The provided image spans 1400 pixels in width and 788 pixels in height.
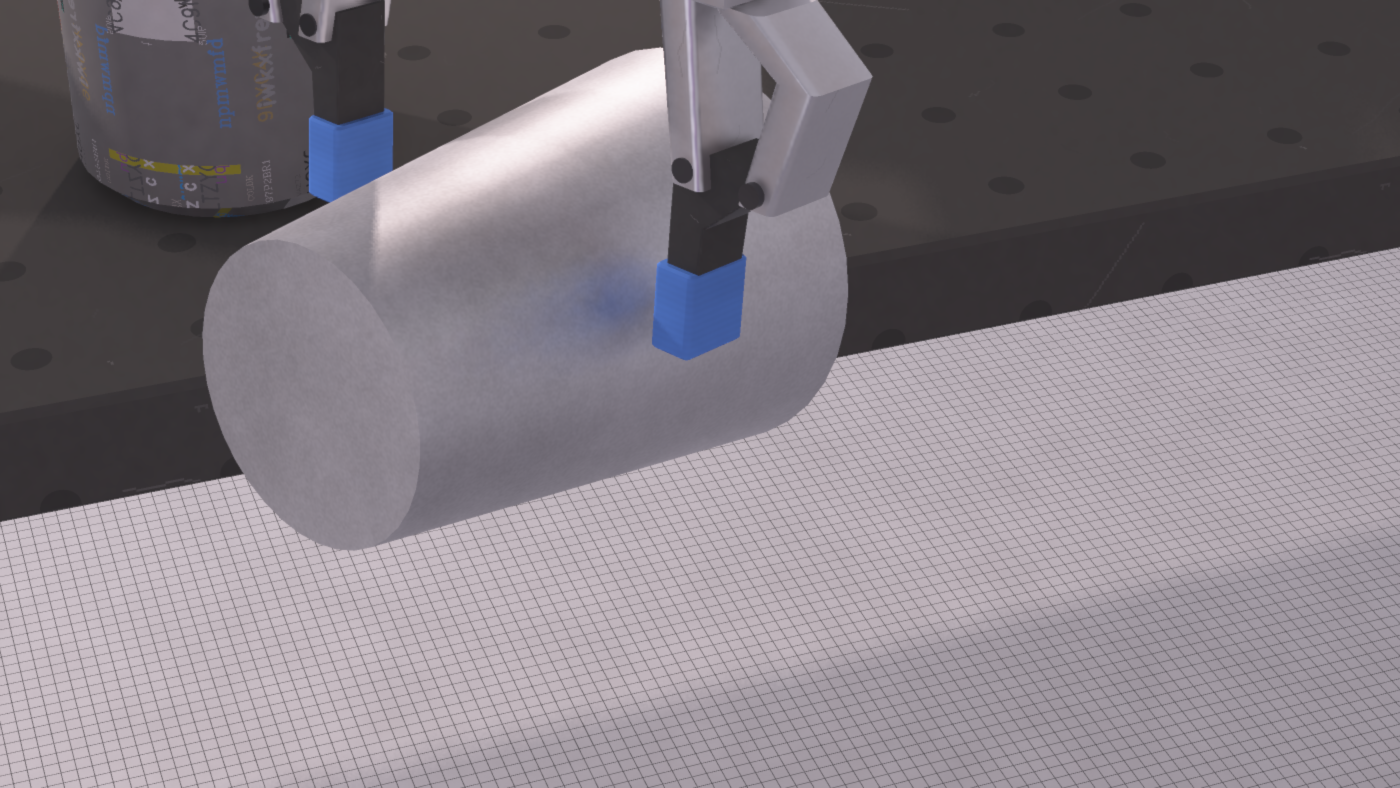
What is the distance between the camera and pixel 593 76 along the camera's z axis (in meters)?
0.51

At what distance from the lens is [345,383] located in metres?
0.45

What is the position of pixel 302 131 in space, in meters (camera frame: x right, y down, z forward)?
(-0.101, -0.067, 0.647)

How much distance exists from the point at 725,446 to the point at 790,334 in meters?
1.65

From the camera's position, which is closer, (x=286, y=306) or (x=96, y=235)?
(x=286, y=306)

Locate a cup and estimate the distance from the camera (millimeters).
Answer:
(503, 324), 447 millimeters

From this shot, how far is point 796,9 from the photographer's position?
422 mm

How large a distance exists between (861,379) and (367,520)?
5.880ft

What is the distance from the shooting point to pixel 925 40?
750 mm

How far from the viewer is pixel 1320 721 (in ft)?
6.12

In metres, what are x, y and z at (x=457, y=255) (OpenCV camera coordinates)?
(-0.043, -0.024, 0.447)

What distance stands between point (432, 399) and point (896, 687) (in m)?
1.48

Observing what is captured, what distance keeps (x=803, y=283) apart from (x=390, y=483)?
0.311 ft

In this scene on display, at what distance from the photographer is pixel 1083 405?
7.233ft

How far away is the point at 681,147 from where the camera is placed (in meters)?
0.43

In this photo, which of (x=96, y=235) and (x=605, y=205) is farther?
(x=96, y=235)

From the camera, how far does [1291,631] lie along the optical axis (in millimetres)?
1951

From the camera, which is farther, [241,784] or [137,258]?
[241,784]
